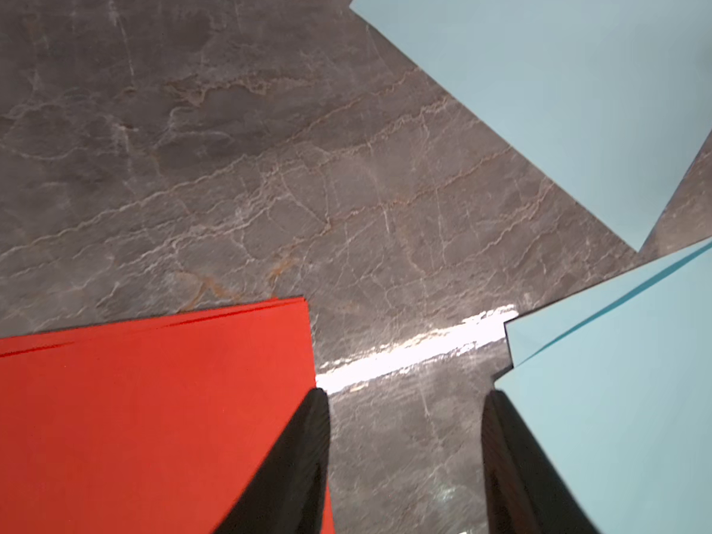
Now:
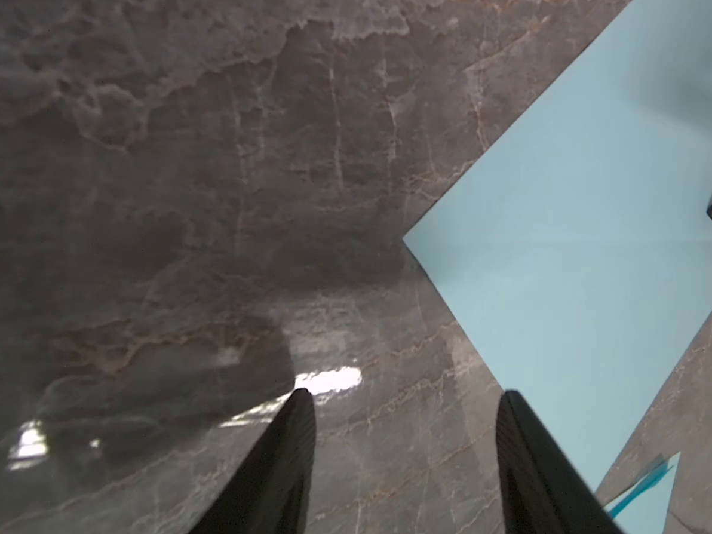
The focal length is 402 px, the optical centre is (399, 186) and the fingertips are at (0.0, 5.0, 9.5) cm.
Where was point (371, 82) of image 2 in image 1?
out of view
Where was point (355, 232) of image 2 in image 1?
[312, 7]
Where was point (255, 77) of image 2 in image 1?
out of view
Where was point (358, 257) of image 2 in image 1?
[320, 25]
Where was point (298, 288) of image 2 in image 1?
[286, 49]
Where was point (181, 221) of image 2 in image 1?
[205, 15]
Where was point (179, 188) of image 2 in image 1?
out of view
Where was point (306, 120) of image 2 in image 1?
out of view
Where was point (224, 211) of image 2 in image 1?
[226, 6]
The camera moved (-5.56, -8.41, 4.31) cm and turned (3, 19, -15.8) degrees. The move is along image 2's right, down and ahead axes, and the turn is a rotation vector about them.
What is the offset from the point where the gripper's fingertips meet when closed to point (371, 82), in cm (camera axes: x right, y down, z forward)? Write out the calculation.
Match in image 1: out of view, so can't triangulate
Depth by eye ≈ 9.8 cm
Right of the camera = (x − centre x) × depth / focal length = (371 − 399) × 9.8 / 402 = -0.7 cm
Down from the camera = (y − centre y) × depth / focal length = (82 − 186) × 9.8 / 402 = -2.5 cm
Offset = (right, down, depth) − fingertips = (-0.7, -2.5, 9.8) − (0.0, 5.0, 9.5) = (-0.7, -7.5, 0.3) cm
Between the fingers? no
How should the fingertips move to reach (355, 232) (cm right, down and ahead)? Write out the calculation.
Match in image 1: (312, 7)
Lens distortion: small
Corrected for the turn = (312, 7) rotated by (-3, -19, 15.8) degrees = (220, -25)
Disparity in y = -25 − 232 = -257 px
Pixels from centre = -25 − 186 = -211 px
Depth = (focal length × move down − pixels from centre × move ahead) / disparity = (402 × (-8.41) − (-211) × 4.31) / (-257) = (-3380.82 − (-909.41)) / (-257) = -2471.41 / (-257) = 9.6 cm
Right of the camera = (x − centre x) × depth / focal length = (355 − 399) × 9.6 / 402 = -1.1 cm
Down from the camera = (y − centre y) × depth / focal length = (232 − 186) × 9.6 / 402 = 1.1 cm
Offset = (right, down, depth) − fingertips = (-1.1, 1.1, 9.6) − (0.0, 5.0, 9.5) = (-1.1, -3.9, 0.1) cm
Between the fingers? no
